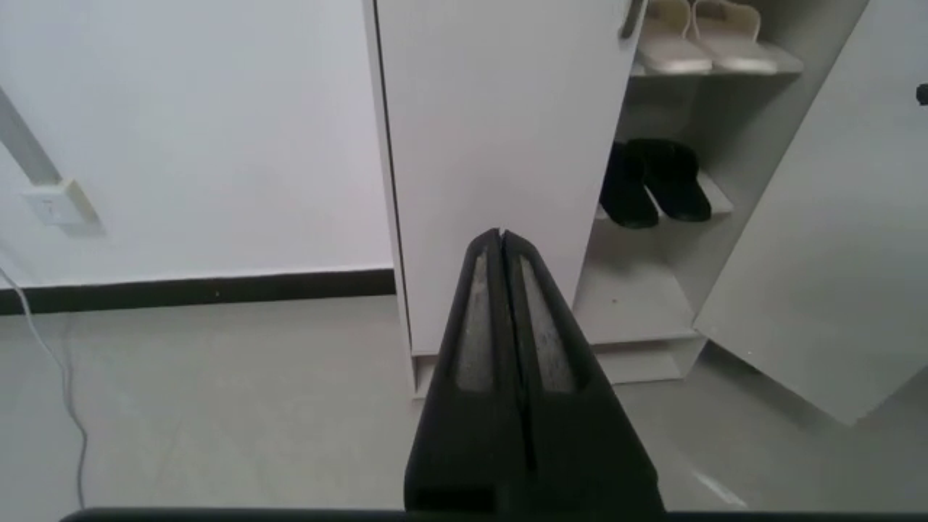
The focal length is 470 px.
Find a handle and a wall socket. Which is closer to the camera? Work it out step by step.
Handle: at (627, 31), depth: about 45.0 cm
Wall socket: at (60, 203), depth: about 82.0 cm
Compare the depths: 45.0 < 82.0
Closer to the camera: handle
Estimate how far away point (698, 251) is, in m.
0.844
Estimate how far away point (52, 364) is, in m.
0.945
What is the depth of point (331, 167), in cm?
84.7
